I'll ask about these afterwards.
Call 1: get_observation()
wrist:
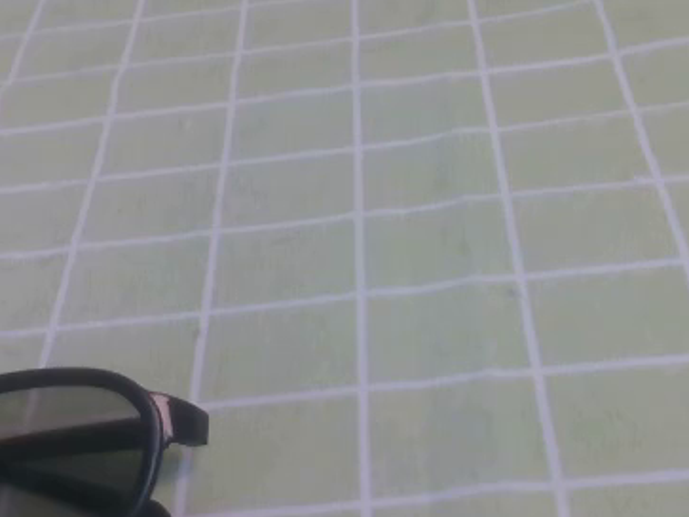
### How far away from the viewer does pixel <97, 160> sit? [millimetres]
Around 460 mm.

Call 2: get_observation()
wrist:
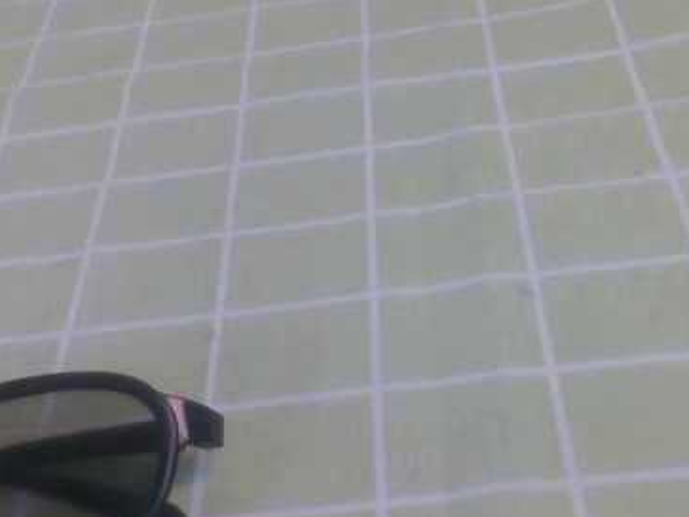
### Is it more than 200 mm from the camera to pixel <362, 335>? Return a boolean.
True

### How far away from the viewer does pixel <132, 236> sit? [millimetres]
Around 421 mm.

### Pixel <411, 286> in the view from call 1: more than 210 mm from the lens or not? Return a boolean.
True

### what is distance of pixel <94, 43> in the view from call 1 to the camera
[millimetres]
Around 542 mm.

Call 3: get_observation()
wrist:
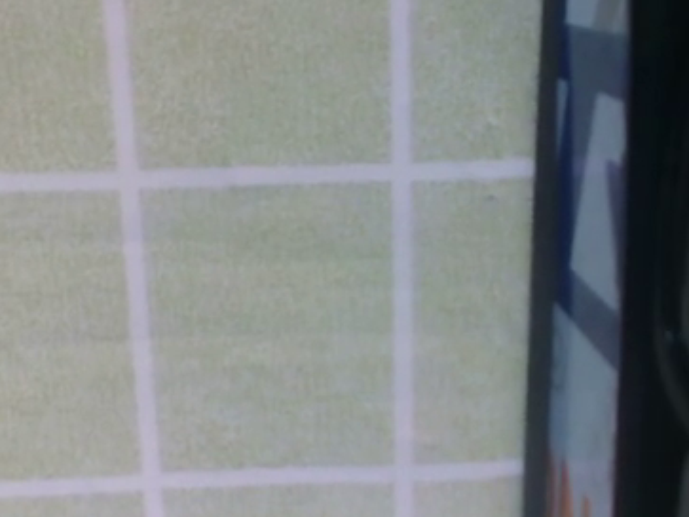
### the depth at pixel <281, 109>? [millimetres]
Around 167 mm.

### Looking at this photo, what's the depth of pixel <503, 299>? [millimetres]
Around 175 mm.

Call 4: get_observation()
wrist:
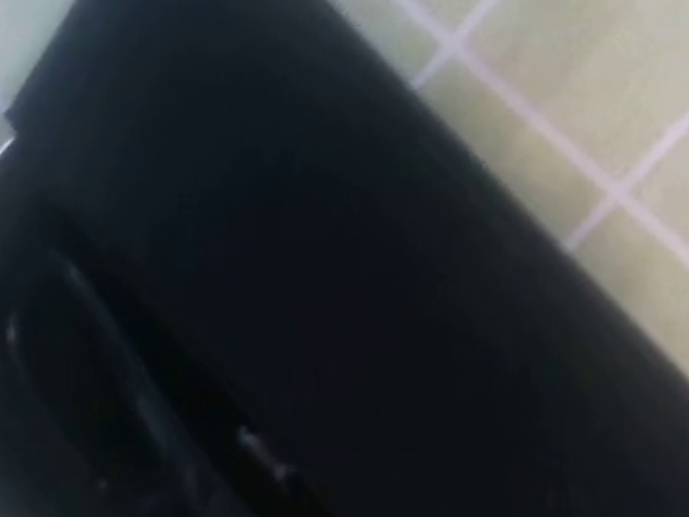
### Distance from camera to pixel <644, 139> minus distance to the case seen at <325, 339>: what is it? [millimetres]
Around 38 mm.

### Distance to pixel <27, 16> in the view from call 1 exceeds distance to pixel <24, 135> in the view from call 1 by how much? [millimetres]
Around 89 mm.

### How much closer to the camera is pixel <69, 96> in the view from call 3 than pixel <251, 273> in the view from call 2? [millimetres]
228 mm.

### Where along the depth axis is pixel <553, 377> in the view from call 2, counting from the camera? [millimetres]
Around 331 mm.

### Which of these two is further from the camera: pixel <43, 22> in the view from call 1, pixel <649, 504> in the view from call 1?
Pixel <43, 22> in the view from call 1.

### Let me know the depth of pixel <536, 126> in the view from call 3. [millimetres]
Around 169 mm.

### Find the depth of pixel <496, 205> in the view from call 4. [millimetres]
Around 202 mm.

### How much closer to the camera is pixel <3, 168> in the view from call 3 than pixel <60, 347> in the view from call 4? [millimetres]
69 mm.

